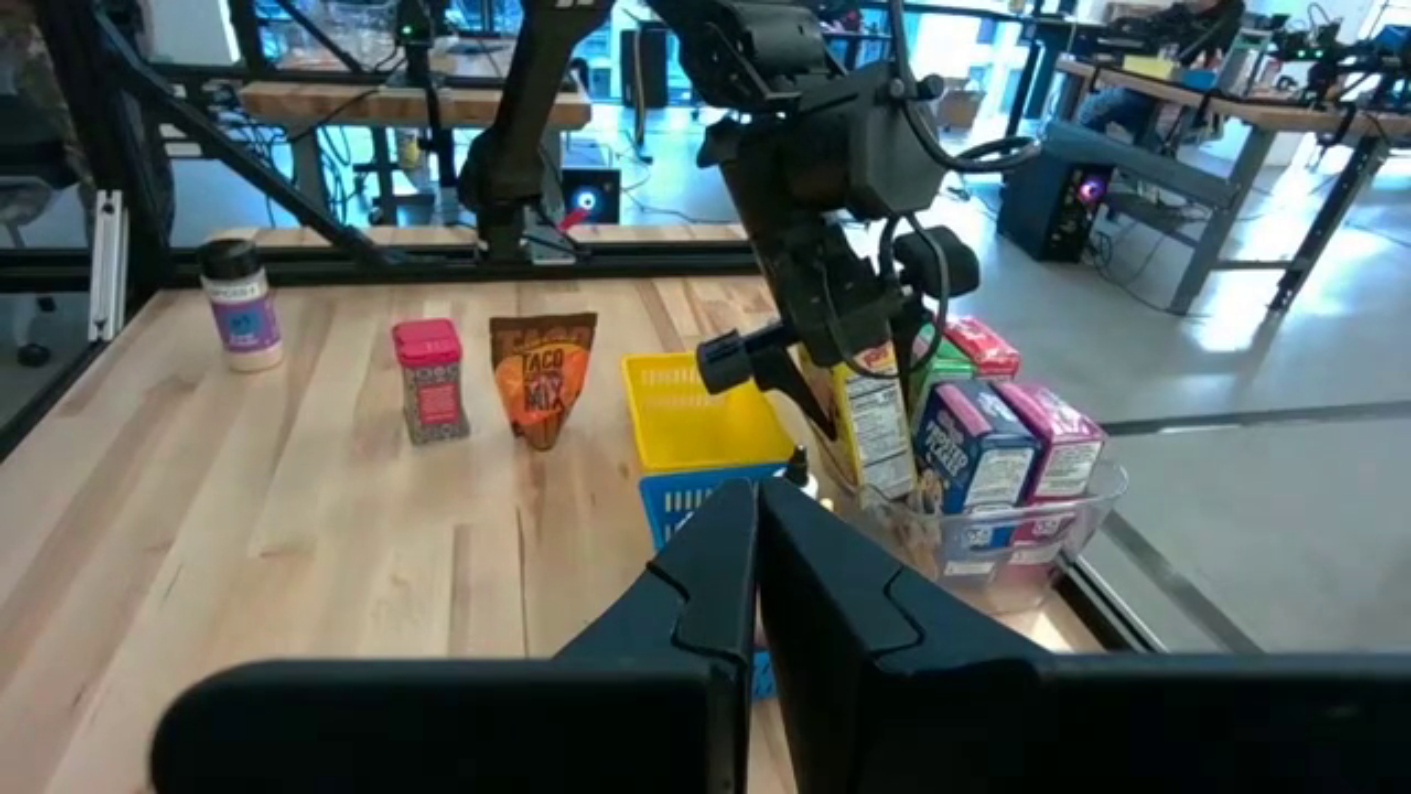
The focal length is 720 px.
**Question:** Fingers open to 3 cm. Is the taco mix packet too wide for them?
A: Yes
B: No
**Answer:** A

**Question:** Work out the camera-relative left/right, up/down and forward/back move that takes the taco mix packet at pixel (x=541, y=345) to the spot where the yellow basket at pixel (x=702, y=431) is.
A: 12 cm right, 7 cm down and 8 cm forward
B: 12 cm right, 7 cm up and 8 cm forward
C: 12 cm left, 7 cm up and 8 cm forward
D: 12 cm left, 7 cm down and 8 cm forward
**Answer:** A

